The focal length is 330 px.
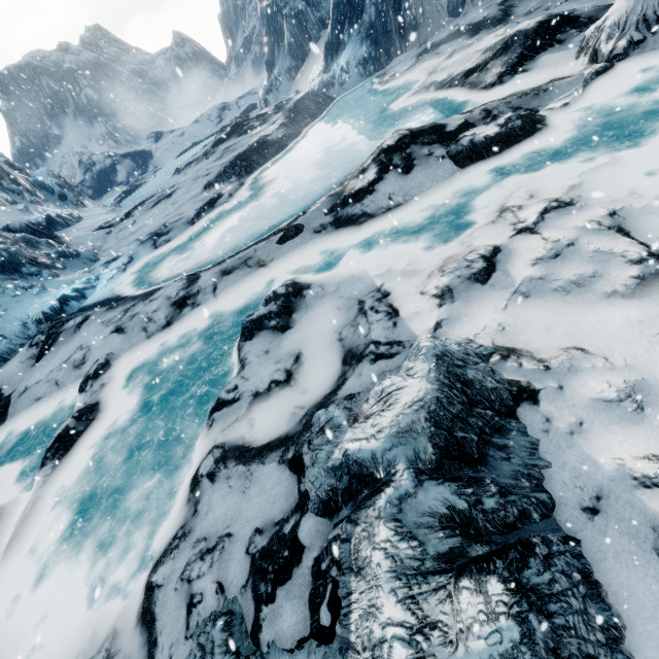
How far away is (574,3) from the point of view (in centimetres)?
1241

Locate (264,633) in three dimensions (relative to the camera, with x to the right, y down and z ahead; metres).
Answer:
(-0.51, 2.35, 2.55)

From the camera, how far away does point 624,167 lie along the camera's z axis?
17.5ft

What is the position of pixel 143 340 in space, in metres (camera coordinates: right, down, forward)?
(-4.83, 0.28, 8.57)

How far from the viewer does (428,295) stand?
4.95m

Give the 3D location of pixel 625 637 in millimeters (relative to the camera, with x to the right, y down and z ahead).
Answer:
(1909, 1989, 2125)

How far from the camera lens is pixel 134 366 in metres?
8.20

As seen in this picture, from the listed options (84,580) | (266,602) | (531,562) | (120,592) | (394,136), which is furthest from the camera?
(394,136)

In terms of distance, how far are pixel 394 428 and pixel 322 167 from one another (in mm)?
13165

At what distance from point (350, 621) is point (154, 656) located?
88.5 inches

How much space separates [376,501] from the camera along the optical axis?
2.41m

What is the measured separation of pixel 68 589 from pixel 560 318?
7.41 metres

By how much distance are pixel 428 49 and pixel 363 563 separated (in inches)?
924

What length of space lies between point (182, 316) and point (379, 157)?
6451 millimetres

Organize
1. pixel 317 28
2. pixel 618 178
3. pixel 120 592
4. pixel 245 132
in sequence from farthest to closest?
pixel 317 28 → pixel 245 132 → pixel 618 178 → pixel 120 592

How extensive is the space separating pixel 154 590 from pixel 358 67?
28.3 metres

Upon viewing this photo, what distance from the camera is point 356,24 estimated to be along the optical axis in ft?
75.8

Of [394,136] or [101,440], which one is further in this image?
[394,136]

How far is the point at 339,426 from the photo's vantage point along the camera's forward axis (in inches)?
126

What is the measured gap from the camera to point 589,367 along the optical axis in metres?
3.27

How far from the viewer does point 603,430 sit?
284cm

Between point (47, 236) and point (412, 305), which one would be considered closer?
point (412, 305)

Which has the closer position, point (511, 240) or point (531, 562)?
point (531, 562)
